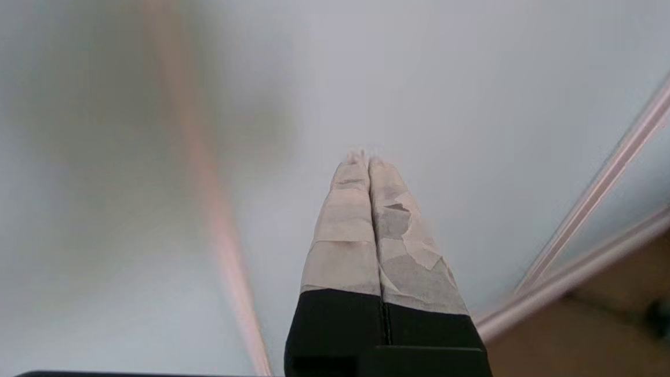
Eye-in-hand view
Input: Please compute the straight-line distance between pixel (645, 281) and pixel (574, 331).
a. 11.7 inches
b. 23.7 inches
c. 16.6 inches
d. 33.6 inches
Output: a. 11.7 inches
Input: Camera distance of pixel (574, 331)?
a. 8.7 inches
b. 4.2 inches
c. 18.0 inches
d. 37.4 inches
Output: d. 37.4 inches
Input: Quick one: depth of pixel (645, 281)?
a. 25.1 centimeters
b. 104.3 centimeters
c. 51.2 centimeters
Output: b. 104.3 centimeters
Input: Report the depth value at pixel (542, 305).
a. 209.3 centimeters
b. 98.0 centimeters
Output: b. 98.0 centimeters
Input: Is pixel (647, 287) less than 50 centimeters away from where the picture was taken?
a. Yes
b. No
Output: b. No
